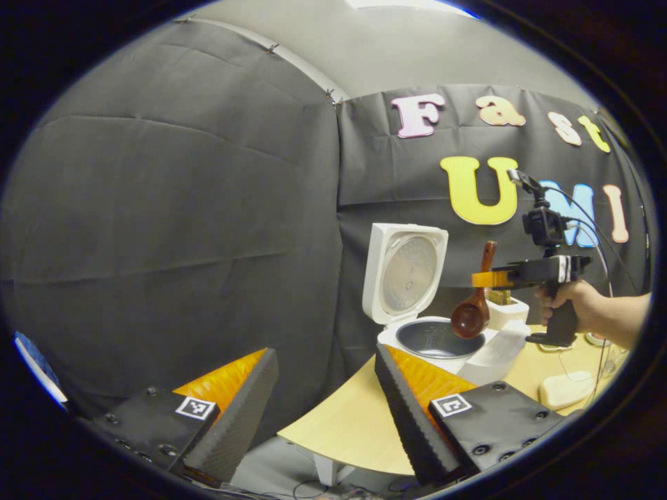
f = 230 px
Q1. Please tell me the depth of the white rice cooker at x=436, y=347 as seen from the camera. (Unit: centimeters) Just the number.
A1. 53.6

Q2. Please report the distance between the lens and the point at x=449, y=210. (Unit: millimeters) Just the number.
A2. 853

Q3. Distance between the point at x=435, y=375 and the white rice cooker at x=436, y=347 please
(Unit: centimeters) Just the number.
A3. 56.4

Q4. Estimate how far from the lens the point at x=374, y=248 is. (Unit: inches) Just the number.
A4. 18.1

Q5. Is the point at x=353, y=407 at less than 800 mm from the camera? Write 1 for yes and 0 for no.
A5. 1

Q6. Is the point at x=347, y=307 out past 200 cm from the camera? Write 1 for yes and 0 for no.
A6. 0

